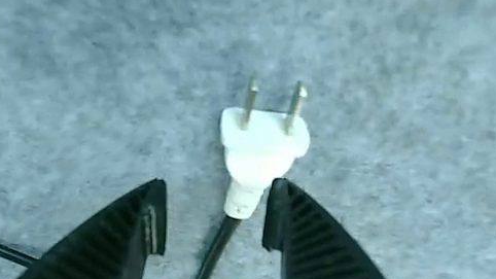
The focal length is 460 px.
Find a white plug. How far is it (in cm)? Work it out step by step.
Location: (263, 142)
Opposite edges: (224, 150), (309, 146)
Apparent span = √((309 - 224)² + (150 - 146)²) = 85 px
Real span ≈ 2.4 cm
Distance = focal length · real span / apparent span = 460 · 2.4 / 85 = 13.0 cm
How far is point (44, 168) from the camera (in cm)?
15.1
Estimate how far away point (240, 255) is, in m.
0.169
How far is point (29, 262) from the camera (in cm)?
18.1
